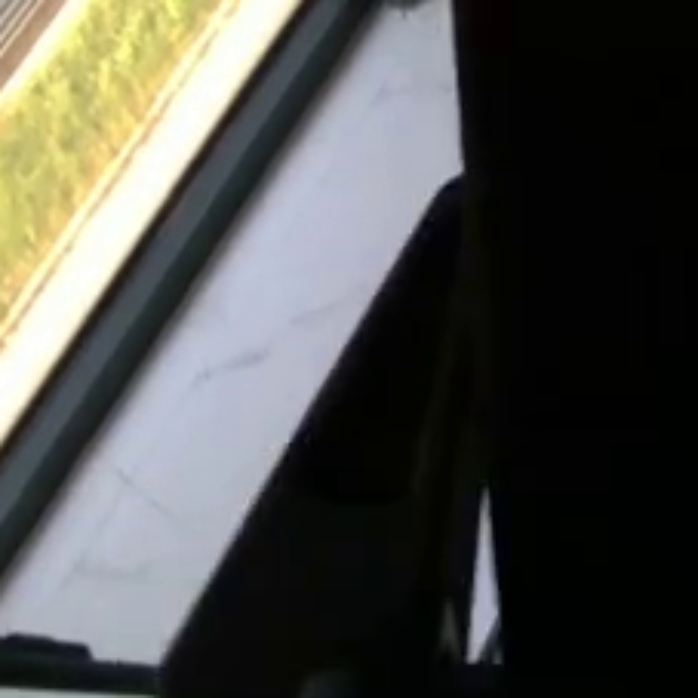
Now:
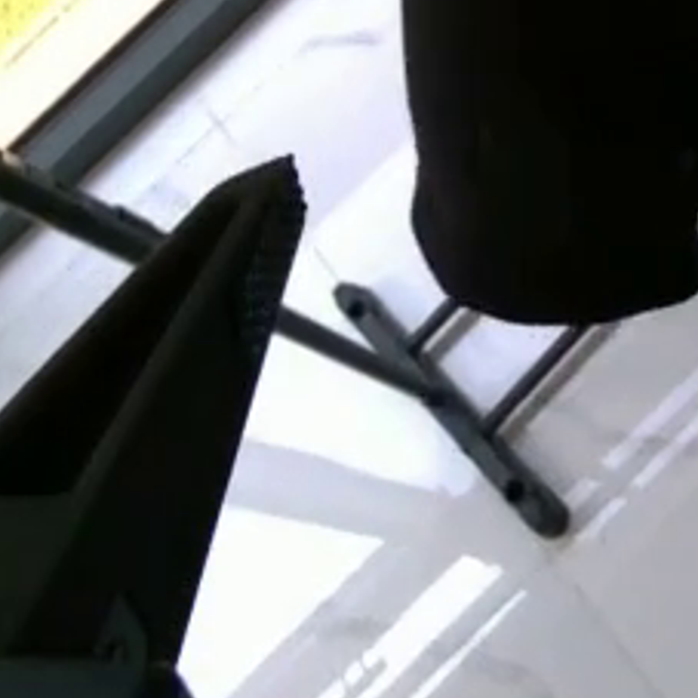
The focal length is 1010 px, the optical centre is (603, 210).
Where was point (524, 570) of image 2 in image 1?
out of view
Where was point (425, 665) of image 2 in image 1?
out of view
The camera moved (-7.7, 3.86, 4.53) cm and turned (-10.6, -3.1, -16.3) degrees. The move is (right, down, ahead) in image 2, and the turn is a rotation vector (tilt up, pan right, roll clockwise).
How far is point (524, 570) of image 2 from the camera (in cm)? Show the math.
Match in image 1: out of view, so can't triangulate
Depth by eye ≈ 87.1 cm
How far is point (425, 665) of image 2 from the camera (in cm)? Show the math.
Match in image 1: out of view, so can't triangulate
Depth by eye ≈ 85.7 cm
